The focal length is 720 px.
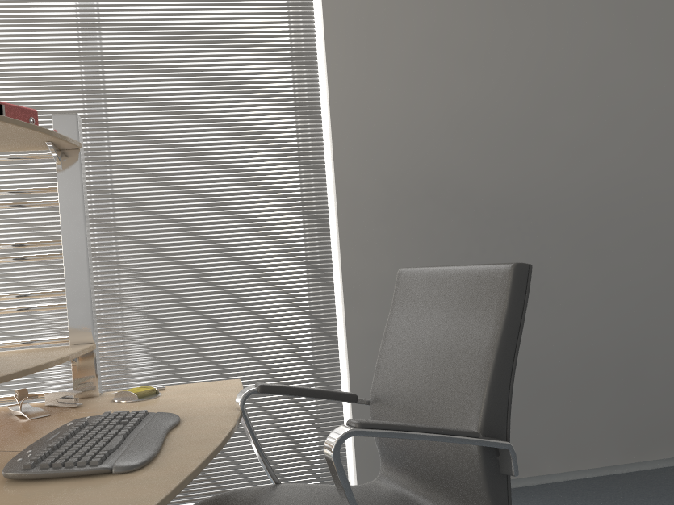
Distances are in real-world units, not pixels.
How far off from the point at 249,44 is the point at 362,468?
1.91m

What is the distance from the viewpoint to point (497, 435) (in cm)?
145

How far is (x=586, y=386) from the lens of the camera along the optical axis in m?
3.32

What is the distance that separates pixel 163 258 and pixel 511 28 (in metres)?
1.87

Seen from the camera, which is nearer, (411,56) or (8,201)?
(8,201)

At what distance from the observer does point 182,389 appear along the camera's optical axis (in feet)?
6.88

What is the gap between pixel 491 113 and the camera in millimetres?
3265

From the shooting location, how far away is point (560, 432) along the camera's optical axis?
3293mm

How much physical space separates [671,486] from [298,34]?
2547mm

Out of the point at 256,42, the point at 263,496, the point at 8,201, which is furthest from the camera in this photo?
the point at 256,42

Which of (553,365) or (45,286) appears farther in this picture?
(553,365)

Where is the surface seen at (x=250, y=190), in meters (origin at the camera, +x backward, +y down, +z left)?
(-3.11, -0.27, 0.38)

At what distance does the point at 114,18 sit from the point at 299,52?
2.61ft

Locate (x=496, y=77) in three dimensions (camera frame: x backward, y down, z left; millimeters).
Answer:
(-3273, -794, -723)

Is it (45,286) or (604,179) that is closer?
(45,286)

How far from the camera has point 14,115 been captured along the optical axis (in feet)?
6.07

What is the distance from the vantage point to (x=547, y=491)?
313cm

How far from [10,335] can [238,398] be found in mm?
1590

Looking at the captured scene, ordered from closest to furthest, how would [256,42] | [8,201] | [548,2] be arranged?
[8,201]
[256,42]
[548,2]

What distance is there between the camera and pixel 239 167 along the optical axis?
10.2ft

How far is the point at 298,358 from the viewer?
123 inches

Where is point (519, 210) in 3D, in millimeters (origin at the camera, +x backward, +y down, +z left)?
(-3280, -189, -830)

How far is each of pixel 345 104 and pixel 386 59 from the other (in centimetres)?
27
